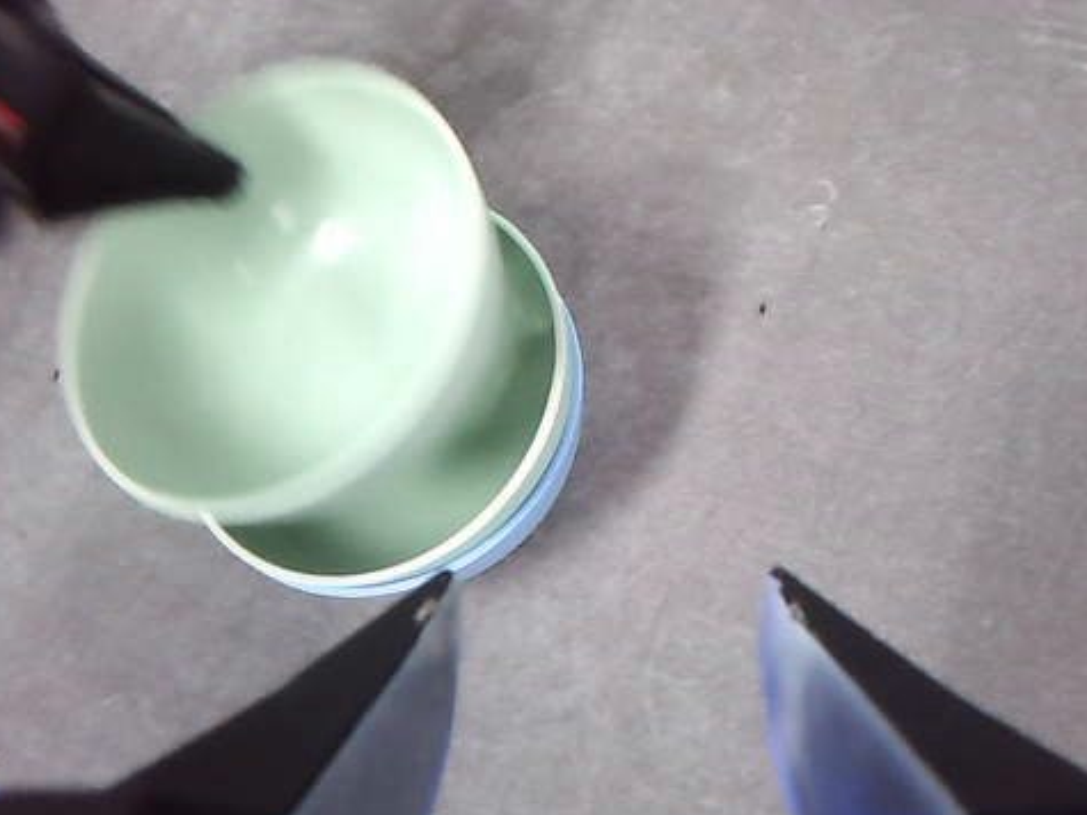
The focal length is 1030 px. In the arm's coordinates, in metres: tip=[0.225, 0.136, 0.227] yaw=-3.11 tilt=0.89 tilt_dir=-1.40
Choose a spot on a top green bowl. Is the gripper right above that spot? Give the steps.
Top green bowl: at (262, 342)
Where the gripper would land: (723, 813)
Gap right in the image ≈ -0.143 m
Gap up in the image ≈ 0.141 m
Image right, in the arm's axes = (cos(yaw), sin(yaw)) = (cos(-3.11), sin(-3.11)) = (-1.000, -0.032)
Image up, in the arm's axes = (-sin(yaw), cos(yaw)) = (0.032, -1.000)
Move = gap right * image right + gap up * image up = -0.143 * (-1.000, -0.032) + 0.141 * (0.032, -1.000) = (0.148, -0.136) m
Goal = tip + move = (0.225, 0.136) + (0.148, -0.136) = (0.373, 0.000) m
Length of the move = sqrt(0.148^2 + (-0.136)^2) = 0.201 m
Lined up (within 0.02 m)? 0.201 >= 0.02, so no
